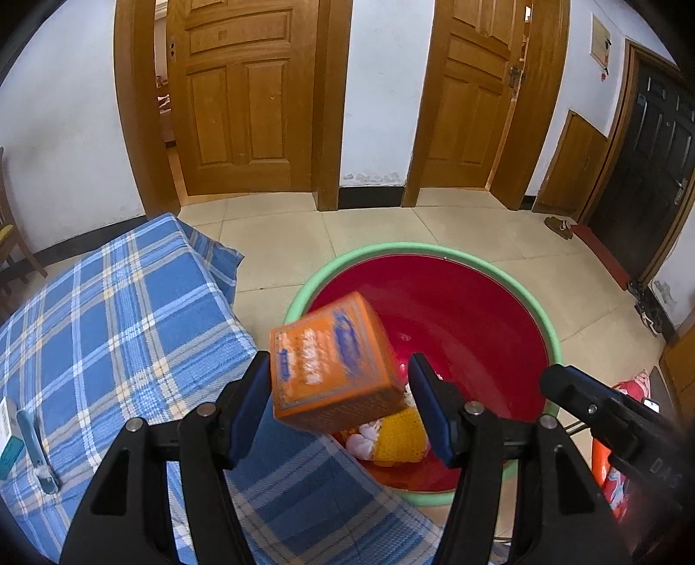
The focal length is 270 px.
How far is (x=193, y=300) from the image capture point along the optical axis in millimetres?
189

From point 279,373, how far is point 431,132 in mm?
1329

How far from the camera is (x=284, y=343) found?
113 millimetres

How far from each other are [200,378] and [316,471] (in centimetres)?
9.2

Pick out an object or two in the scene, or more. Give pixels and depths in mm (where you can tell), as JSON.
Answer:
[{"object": "yellow scrap", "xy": [399, 439], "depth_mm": 298}, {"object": "orange box", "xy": [330, 360], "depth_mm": 98}, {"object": "blue plaid cloth", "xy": [108, 325]}]

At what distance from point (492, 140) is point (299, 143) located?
51.67 inches

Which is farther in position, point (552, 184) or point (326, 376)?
point (552, 184)

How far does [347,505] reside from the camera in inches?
4.10

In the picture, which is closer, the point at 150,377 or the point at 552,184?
the point at 150,377

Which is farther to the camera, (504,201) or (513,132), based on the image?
(504,201)

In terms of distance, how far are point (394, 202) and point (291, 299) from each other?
0.790 meters

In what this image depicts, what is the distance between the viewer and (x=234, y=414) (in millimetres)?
72

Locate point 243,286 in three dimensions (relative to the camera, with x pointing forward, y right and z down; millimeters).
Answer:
(943, -377, -6)

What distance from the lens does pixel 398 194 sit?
132.0 centimetres

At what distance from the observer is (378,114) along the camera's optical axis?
98.4 centimetres

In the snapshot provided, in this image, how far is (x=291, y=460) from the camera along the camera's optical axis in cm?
12.0

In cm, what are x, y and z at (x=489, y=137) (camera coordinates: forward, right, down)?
(142.0, 99.0, -102.2)

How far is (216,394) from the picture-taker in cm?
14.0
